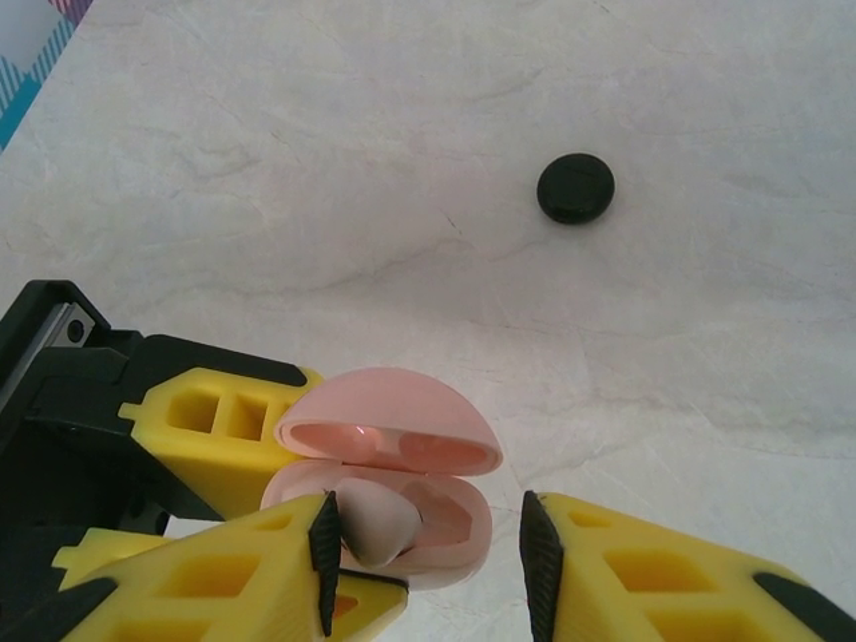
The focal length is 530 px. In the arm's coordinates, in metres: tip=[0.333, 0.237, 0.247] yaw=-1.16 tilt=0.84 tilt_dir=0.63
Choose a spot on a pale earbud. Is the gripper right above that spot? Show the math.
Pale earbud: pixel (381, 524)
Going straight down, the gripper lands at: (454, 520)
Error right in the image ≈ -0.011 m
Error up in the image ≈ -0.001 m
Image right, in the arm's axes = (cos(yaw), sin(yaw)) = (cos(-1.16), sin(-1.16)) = (0.399, -0.917)
Image up, in the arm's axes = (-sin(yaw), cos(yaw)) = (0.917, 0.399)
Move = error right · image right + error up · image up = -0.011 · (0.399, -0.917) + (-0.001) · (0.917, 0.399) = (-0.005, 0.010) m
New position = tip + move = (0.333, 0.237) + (-0.005, 0.010) = (0.328, 0.247) m
Length of the move = √((-0.005)² + 0.010²) = 0.011 m
Lined up (within 0.02 m)? 0.011 < 0.02, so yes
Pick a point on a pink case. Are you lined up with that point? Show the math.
Pink case: pixel (391, 427)
Going straight down, the gripper lands at: (454, 520)
Error right in the image ≈ -0.008 m
Error up in the image ≈ 0.018 m
Image right, in the arm's axes = (cos(yaw), sin(yaw)) = (cos(-1.16), sin(-1.16)) = (0.399, -0.917)
Image up, in the arm's axes = (-sin(yaw), cos(yaw)) = (0.917, 0.399)
Move = error right · image right + error up · image up = -0.008 · (0.399, -0.917) + 0.018 · (0.917, 0.399) = (0.013, 0.015) m
New position = tip + move = (0.333, 0.237) + (0.013, 0.015) = (0.346, 0.252) m
Length of the move = √(0.013² + 0.015²) = 0.01985 m
Lined up (within 0.02 m)? 0.01985 < 0.02, so yes
